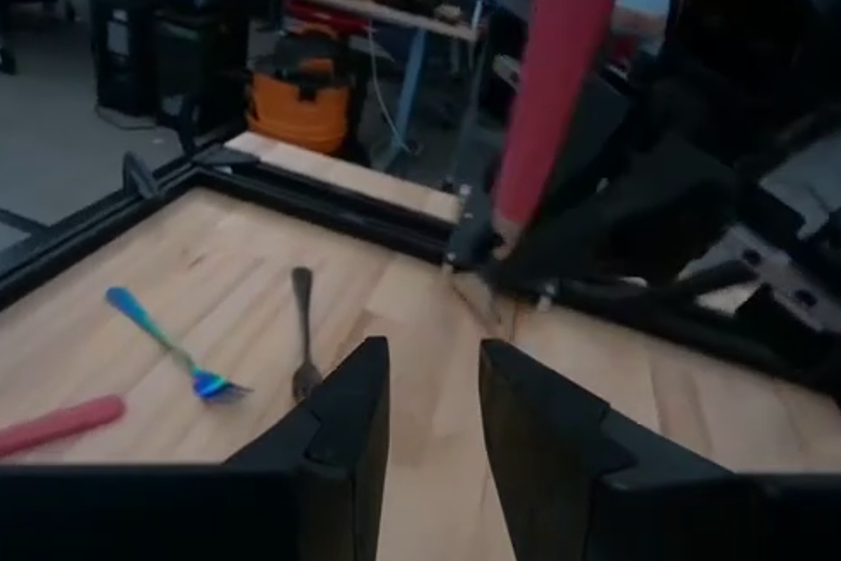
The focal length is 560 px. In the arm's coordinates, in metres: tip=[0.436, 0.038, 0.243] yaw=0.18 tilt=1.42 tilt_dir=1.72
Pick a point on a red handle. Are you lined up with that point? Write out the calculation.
Red handle: pixel (559, 79)
Going straight down, the gripper lands: below the image
Gap right in the image ~ 0.021 m
Gap up in the image ~ 0.059 m
Image right, in the arm's axes = (cos(yaw), sin(yaw)) = (cos(0.18), sin(0.18)) = (0.984, 0.179)
Image up, in the arm's axes = (-sin(yaw), cos(yaw)) = (-0.179, 0.984)
Move = gap right * image right + gap up * image up = 0.021 * (0.984, 0.179) + 0.059 * (-0.179, 0.984) = (0.010, 0.062) m
Target = tip + move = (0.436, 0.038) + (0.010, 0.062) = (0.446, 0.100) m
Distance to move = sqrt(0.010**2 + 0.062**2) = 0.063 m
Lined up (within 0.02 m)? 0.063 >= 0.02, so no
